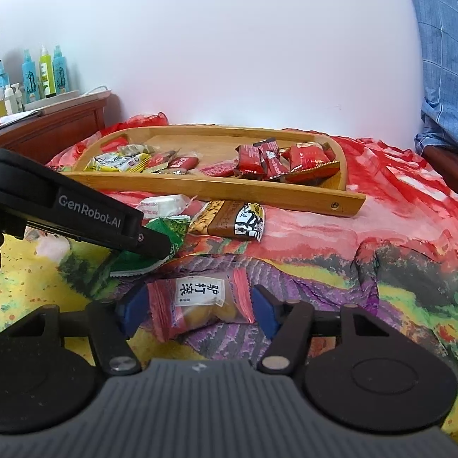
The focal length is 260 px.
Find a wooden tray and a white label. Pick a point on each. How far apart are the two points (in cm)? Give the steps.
Wooden tray: at (216, 143), depth ≈ 42.9 cm
White label: at (192, 290), depth ≈ 13.8 cm
Gap in the image plane ≈ 17.3 cm
Depth gap = 42.9 − 13.8 = 29.1 cm
Total distance = √(gap in the image plane² + depth gap²) = √(17.3² + 29.1²) = 33.9 cm
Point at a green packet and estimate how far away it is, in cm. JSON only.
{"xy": [129, 264], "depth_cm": 19.3}
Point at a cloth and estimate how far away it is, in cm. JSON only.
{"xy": [407, 260], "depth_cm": 18.0}
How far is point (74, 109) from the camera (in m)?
0.585
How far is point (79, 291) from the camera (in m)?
0.191
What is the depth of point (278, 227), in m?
0.231
